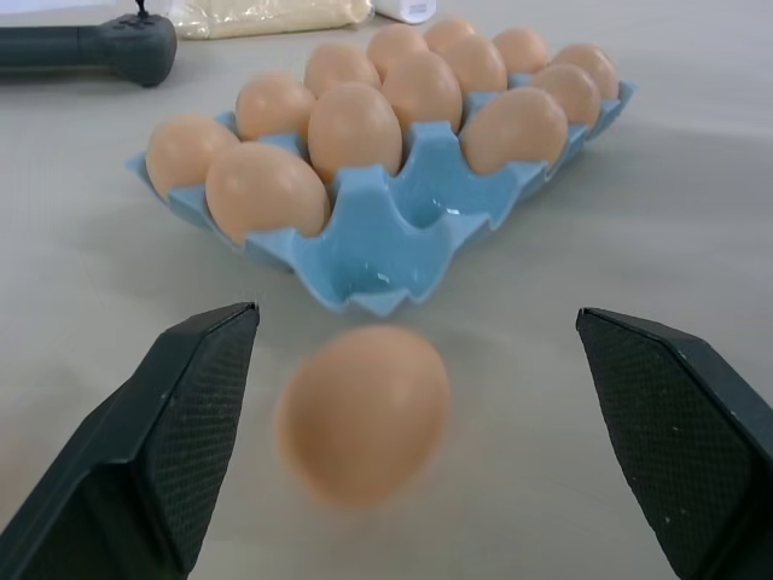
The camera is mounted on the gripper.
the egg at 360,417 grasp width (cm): 4.3
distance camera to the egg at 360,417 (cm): 10.1
